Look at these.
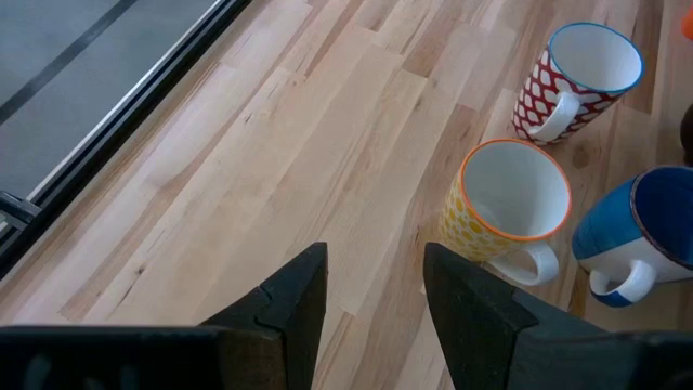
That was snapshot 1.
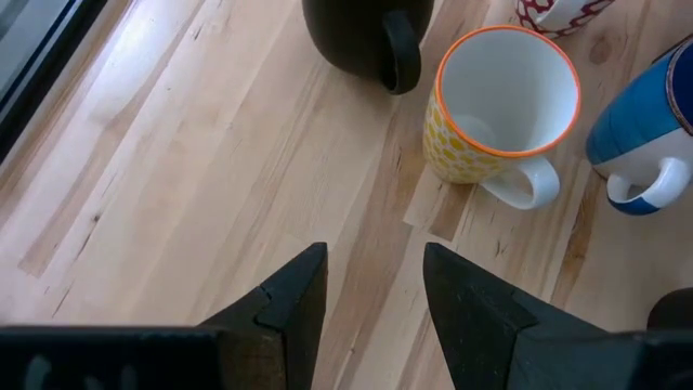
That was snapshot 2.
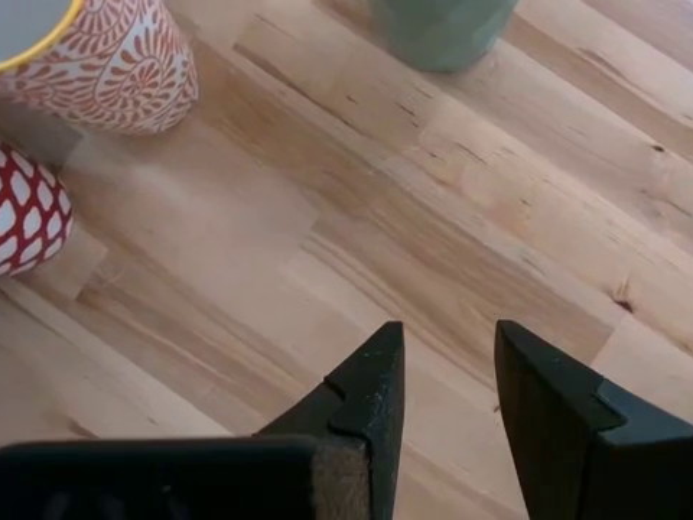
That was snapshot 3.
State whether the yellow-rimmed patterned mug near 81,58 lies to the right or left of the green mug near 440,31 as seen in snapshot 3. Left.
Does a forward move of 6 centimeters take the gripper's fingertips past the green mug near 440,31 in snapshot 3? No.
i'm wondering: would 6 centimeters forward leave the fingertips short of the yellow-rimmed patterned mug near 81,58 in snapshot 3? Yes.
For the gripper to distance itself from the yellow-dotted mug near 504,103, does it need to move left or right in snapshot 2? Left.
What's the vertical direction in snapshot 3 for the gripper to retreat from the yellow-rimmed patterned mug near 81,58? Down.
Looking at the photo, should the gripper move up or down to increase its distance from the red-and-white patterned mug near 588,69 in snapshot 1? Down.
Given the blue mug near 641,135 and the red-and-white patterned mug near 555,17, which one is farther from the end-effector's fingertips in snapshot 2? The red-and-white patterned mug.
